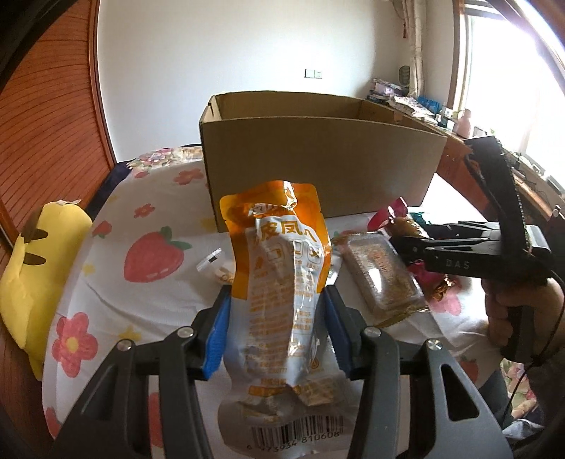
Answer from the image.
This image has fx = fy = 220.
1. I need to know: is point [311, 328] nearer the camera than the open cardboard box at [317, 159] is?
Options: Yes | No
Yes
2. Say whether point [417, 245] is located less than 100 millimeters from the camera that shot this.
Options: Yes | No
No
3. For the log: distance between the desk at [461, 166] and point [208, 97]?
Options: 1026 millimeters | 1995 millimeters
1995 millimeters
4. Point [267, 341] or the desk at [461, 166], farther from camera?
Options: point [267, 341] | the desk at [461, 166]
the desk at [461, 166]
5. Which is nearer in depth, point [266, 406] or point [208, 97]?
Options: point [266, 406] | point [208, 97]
point [266, 406]
